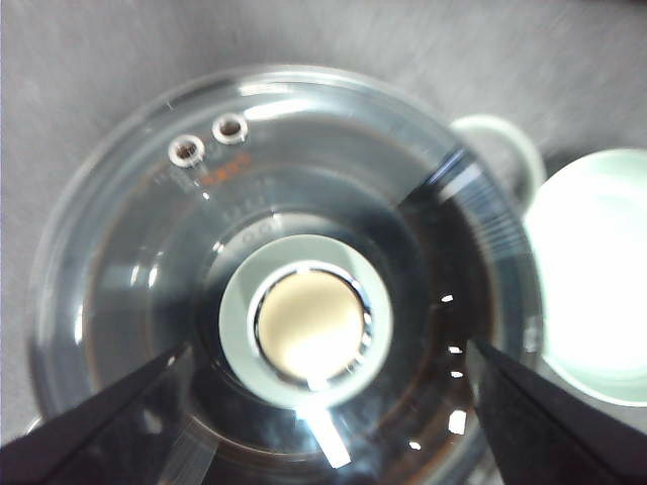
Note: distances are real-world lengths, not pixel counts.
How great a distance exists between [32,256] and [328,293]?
0.938ft

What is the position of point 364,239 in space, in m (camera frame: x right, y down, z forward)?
(0.020, -0.001, 0.334)

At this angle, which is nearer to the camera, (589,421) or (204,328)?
(589,421)

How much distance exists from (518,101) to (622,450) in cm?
37.8

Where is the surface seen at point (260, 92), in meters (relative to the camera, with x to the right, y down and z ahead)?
(-0.037, -0.072, 0.222)

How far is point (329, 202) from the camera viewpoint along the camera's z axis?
0.327 meters

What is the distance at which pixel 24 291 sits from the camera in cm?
34.3

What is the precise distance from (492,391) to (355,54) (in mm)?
342

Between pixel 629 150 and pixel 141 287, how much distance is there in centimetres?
41.1

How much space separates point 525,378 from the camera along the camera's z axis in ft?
0.332

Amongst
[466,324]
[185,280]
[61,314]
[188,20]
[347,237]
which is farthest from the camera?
[188,20]

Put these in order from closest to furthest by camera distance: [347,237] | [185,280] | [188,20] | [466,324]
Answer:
[466,324]
[185,280]
[347,237]
[188,20]

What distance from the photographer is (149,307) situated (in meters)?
0.284

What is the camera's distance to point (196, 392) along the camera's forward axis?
0.300 m

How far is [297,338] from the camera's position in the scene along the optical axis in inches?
6.43

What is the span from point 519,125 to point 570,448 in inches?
14.37

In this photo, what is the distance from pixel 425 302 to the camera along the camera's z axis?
0.326m

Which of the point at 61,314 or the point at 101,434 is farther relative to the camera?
the point at 61,314

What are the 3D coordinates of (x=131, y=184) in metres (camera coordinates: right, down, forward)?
(-0.100, -0.028, 0.224)

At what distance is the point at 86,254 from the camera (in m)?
0.222

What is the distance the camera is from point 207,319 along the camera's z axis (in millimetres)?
313

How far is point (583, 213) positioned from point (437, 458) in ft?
0.834

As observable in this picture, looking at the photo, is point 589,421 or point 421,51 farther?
point 421,51
